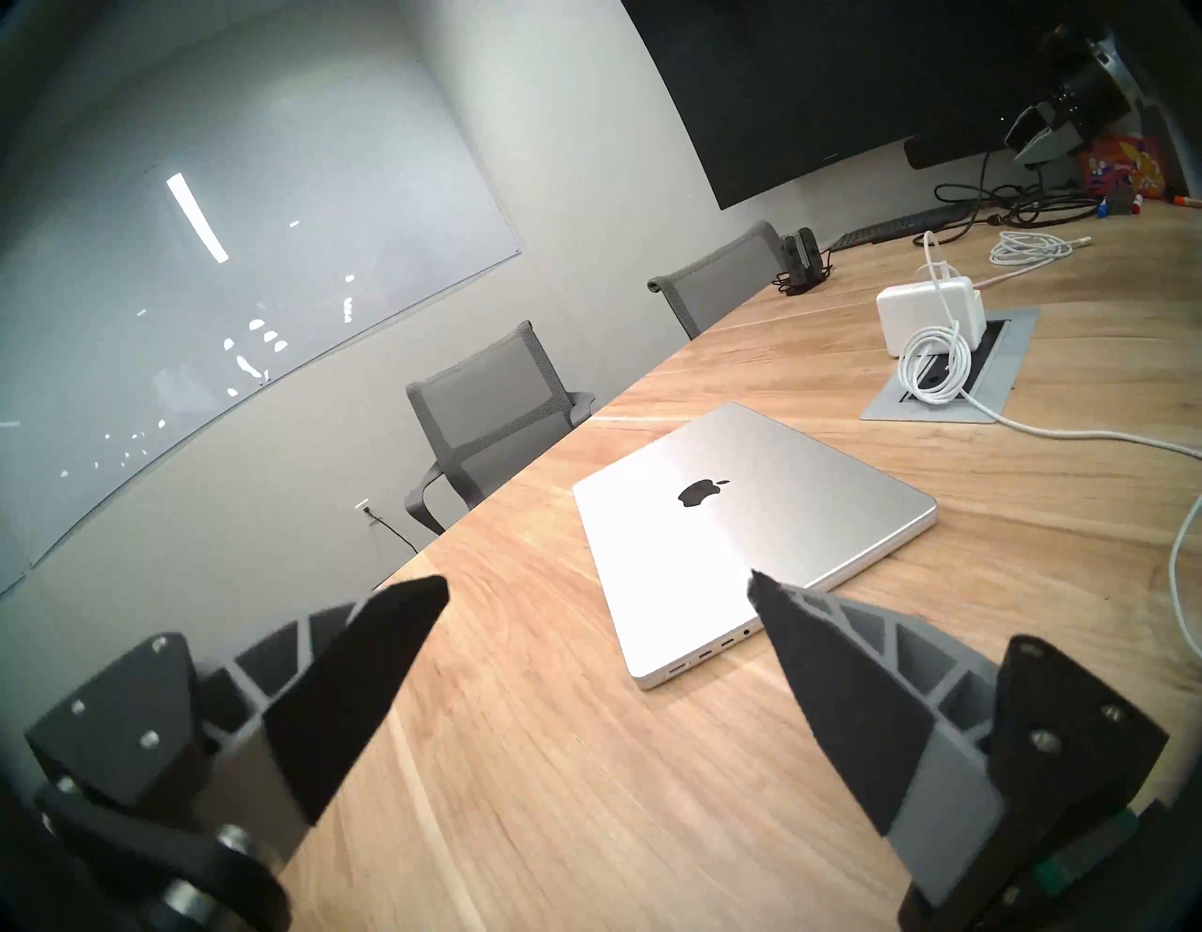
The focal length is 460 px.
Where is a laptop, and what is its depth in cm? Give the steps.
Pixel: (732, 493)
Edges: (604, 591), (853, 458)
Size in pixels = √((853 - 604)² + (591 - 458)²) = 282 px
Real size ≈ 22.0 cm
Depth = focal length · real size / size in pixels = 460 · 22.0 / 282 = 35.9 cm
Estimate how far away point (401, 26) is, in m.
2.030
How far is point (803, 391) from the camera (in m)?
0.520
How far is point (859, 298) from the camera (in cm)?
71.1
